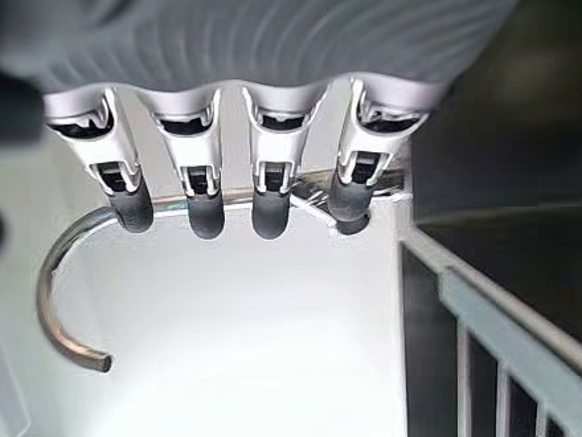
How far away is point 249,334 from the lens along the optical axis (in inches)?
61.64

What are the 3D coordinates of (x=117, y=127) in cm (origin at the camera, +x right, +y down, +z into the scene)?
(-5.0, -2.6, 11.6)

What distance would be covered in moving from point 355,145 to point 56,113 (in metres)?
0.085

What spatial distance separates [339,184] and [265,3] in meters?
0.113

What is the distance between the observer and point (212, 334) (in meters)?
1.573

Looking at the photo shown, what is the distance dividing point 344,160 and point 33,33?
0.113 metres

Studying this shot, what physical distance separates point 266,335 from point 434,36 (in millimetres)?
1572

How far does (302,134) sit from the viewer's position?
5.23 inches

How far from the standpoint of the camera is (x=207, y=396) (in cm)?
167.2

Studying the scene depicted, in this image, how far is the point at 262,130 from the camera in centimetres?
12.8

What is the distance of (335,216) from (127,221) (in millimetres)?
89

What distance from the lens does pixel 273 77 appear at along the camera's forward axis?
69 millimetres

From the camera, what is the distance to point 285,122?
12.2 cm

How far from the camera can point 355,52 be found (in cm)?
6.6

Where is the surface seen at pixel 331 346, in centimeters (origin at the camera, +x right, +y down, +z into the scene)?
(14.7, 47.4, 156.0)

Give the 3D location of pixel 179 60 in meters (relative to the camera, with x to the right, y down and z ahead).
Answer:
(-0.016, -0.023, 0.061)

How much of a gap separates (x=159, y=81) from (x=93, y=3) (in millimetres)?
18

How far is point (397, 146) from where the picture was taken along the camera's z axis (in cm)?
13.3
